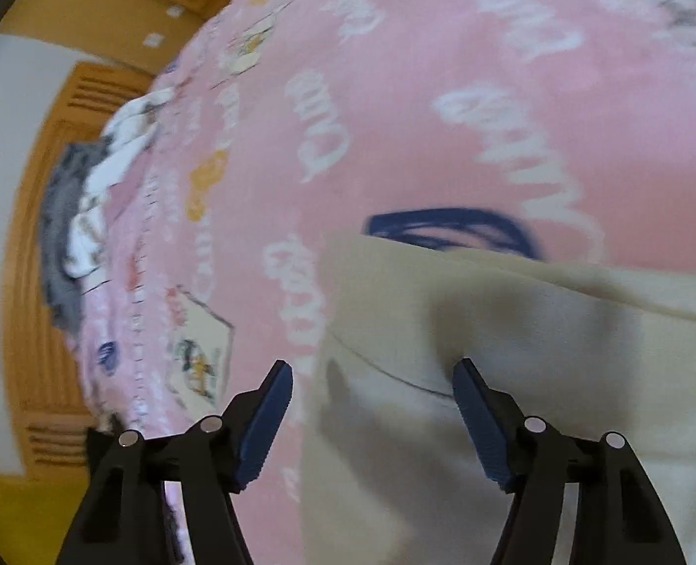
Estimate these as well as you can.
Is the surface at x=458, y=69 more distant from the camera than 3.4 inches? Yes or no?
yes
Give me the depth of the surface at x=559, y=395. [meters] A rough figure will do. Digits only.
0.11
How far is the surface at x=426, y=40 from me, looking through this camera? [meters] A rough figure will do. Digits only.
0.20
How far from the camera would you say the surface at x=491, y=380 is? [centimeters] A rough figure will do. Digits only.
14
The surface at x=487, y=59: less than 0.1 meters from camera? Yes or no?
no
